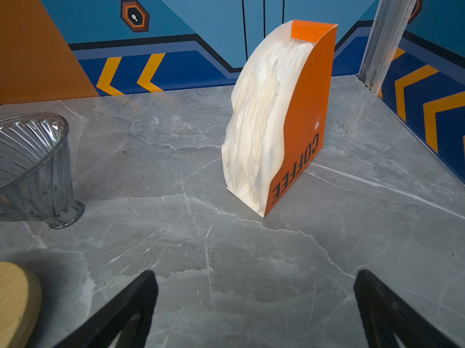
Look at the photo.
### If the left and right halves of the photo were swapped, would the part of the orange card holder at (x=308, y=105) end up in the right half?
No.

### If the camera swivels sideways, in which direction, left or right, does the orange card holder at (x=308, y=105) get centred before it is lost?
Right.

